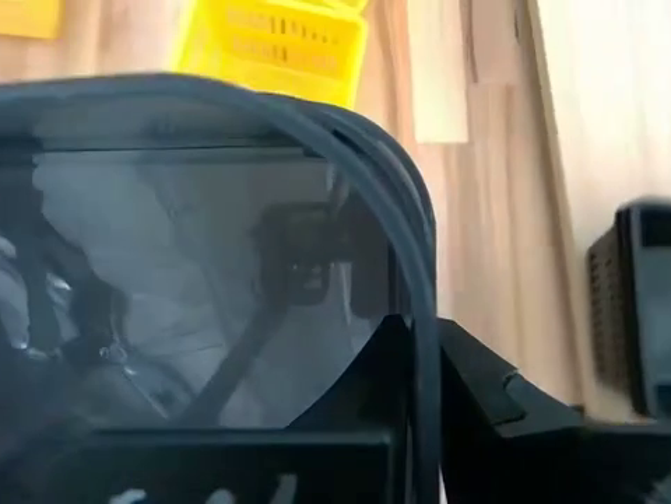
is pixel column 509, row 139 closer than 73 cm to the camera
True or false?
true
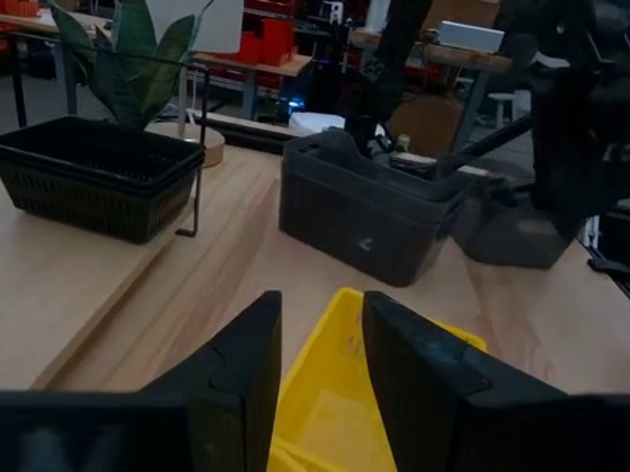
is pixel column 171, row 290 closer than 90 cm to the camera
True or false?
true
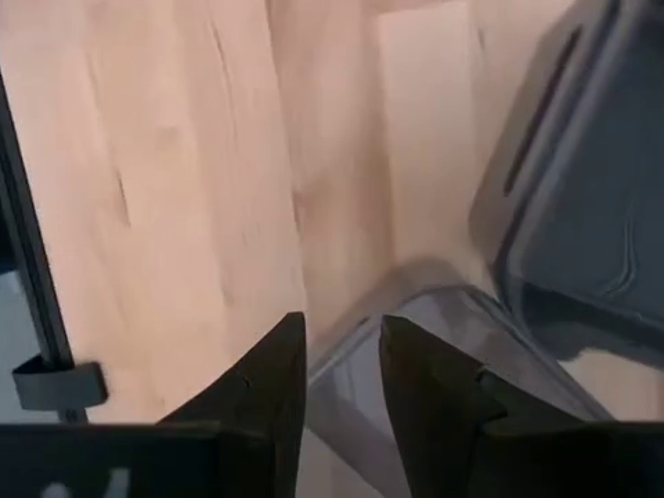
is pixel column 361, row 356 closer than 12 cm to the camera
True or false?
false
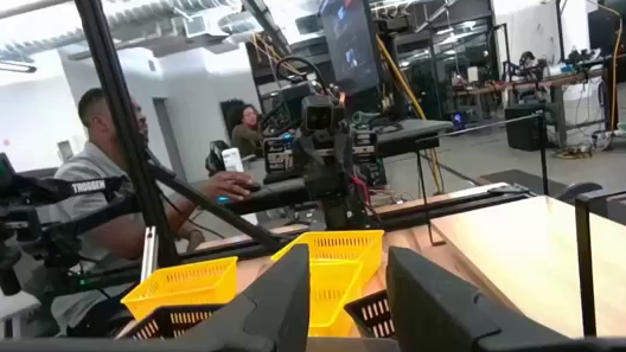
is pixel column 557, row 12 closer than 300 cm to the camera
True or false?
false
